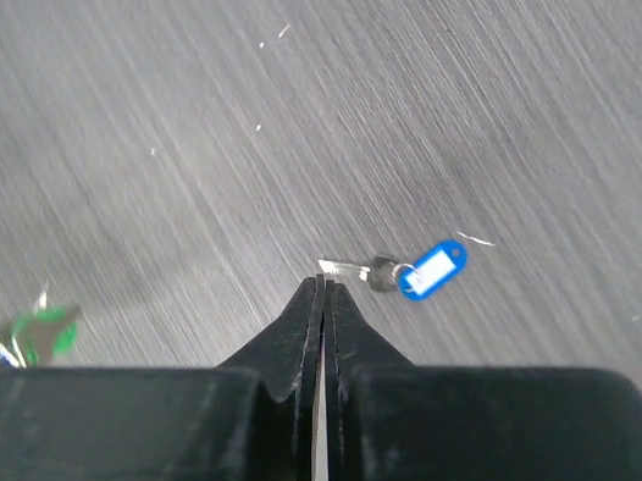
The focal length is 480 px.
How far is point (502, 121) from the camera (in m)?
0.305
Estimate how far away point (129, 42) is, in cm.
32.0
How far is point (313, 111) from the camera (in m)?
0.312
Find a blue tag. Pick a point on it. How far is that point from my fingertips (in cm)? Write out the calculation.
Where the fingertips would meet: pixel (322, 291), depth ≈ 14.9 cm
Blue tag: pixel (444, 261), depth ≈ 30.4 cm
Ahead = object depth - fingertip depth = 30.4 - 14.9 = 15.5 cm
Right of the fingertips ≈ 7.5 cm
Down from the fingertips ≈ 0.0 cm
Straight-line distance = √(ahead² + right² + down²) = √(15.5² + 7.5² + 0.0²) = 17.2 cm
